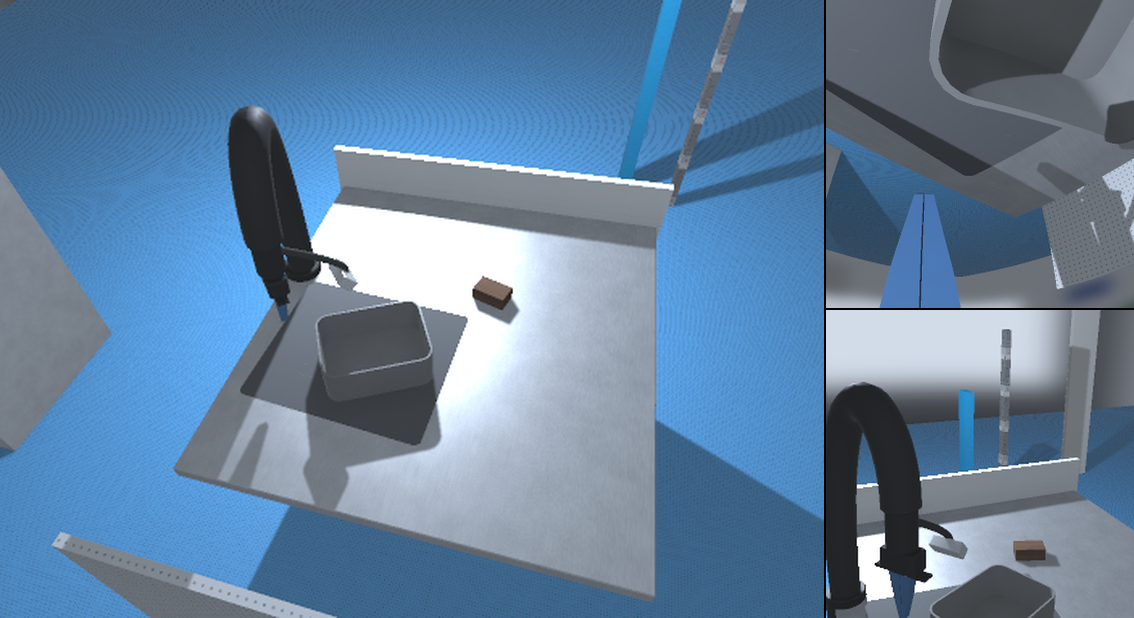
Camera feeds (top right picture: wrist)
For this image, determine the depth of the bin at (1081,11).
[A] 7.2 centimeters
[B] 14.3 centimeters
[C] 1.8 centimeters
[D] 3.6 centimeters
B
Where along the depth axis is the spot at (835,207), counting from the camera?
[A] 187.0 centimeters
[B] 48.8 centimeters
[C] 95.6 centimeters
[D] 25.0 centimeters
A
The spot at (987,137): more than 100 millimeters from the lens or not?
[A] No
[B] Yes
B
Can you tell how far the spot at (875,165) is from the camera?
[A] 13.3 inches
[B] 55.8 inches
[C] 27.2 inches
B
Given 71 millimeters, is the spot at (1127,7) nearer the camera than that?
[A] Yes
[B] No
B
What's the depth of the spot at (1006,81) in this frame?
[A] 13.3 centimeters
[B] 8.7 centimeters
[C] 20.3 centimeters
A
